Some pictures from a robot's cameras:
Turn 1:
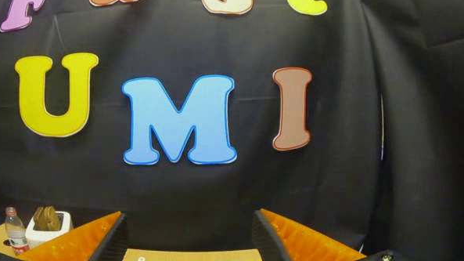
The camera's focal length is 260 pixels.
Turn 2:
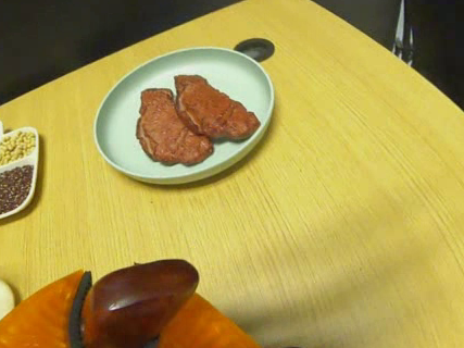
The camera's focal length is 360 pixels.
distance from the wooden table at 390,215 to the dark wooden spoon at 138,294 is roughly 9.2 in
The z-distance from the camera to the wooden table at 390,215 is 10.3 in.
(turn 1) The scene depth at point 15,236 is 16.6 in.
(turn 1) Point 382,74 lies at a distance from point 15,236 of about 50.1 in.
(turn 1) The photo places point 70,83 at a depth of 26.1 in.
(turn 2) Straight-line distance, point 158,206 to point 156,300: 8.9 in.
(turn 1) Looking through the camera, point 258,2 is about 31.7 in away.
